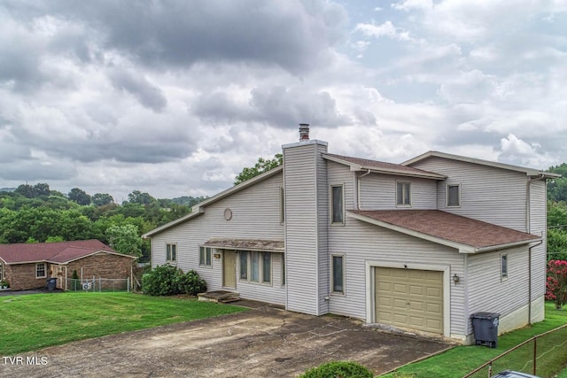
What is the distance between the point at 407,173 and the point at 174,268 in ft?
39.9

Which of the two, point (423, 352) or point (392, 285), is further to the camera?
point (392, 285)

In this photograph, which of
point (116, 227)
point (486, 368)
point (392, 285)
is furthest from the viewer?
point (116, 227)

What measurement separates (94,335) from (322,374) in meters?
8.85

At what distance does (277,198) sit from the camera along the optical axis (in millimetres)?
18047

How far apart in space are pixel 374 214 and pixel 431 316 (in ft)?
12.4

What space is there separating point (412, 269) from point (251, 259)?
7.53 metres

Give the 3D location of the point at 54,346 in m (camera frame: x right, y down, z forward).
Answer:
(-6.26, 4.31, 12.05)

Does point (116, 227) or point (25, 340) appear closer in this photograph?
point (25, 340)

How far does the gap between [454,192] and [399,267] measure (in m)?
7.59

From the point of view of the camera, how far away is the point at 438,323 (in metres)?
13.2

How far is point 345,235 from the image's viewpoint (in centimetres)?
1556

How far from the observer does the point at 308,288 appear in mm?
16062

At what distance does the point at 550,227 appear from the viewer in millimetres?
37188

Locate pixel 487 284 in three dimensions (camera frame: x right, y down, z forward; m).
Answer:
(6.40, 3.00, 13.80)

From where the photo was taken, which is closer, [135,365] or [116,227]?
[135,365]

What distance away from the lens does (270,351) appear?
38.2 ft

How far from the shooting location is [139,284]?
25.0 meters

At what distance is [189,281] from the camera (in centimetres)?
2078

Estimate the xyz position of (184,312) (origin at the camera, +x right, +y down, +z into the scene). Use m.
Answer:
(-3.71, 4.62, 16.53)

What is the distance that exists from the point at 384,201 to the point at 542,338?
6.64 meters

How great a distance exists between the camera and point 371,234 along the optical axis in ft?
48.6

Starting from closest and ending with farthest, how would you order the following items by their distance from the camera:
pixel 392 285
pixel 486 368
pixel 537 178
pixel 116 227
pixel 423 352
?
1. pixel 486 368
2. pixel 423 352
3. pixel 392 285
4. pixel 537 178
5. pixel 116 227
